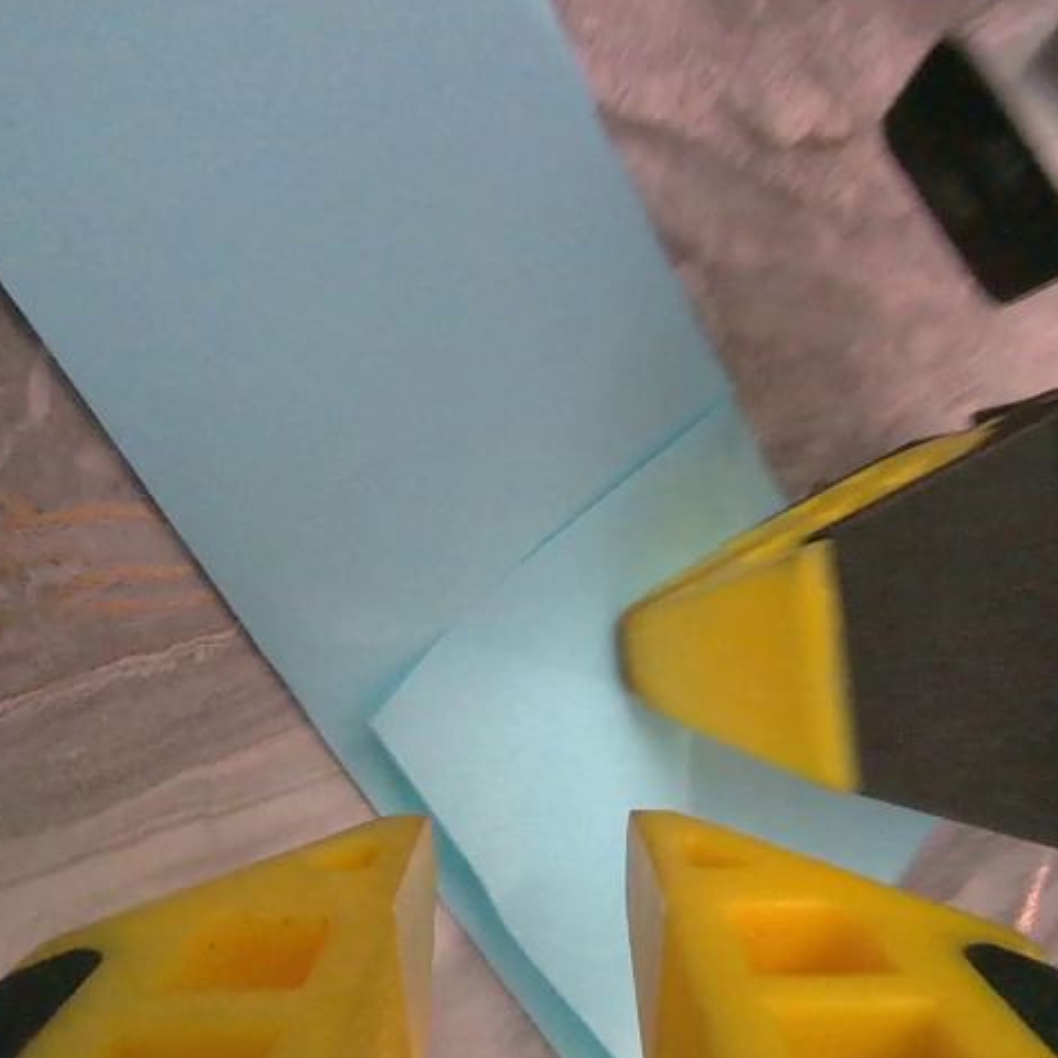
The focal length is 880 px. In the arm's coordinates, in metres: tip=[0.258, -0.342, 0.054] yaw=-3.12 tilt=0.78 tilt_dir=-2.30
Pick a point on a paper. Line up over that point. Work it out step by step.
Paper: pixel (515, 730)
Where the gripper would land: (376, 800)
Offset right in the picture ≈ 0.024 m
Offset up in the picture ≈ 0.008 m
Picture right, in the arm's axes = (cos(yaw), sin(yaw)) = (cos(-3.12), sin(-3.12)) = (-1.000, -0.022)
Picture up, in the arm's axes = (-sin(yaw), cos(yaw)) = (0.022, -1.000)
Move = offset right × picture right + offset up × picture up = 0.024 × (-1.000, -0.022) + 0.008 × (0.022, -1.000) = (-0.024, -0.009) m
Goal = tip + move = (0.258, -0.342) + (-0.024, -0.009) = (0.234, -0.351) m
Distance to move = √((-0.024)² + (-0.009)²) = 0.026 m
Lined up before the move (within 0.02 m)? 0.026 ≥ 0.02, so no
